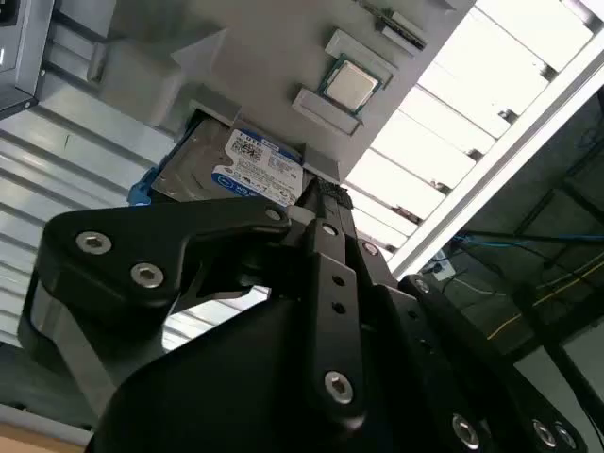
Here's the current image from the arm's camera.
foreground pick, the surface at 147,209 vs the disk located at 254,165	the surface at 147,209
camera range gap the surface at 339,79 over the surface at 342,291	18.8 cm
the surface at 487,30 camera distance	27.6 cm
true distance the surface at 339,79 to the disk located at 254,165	9.6 cm
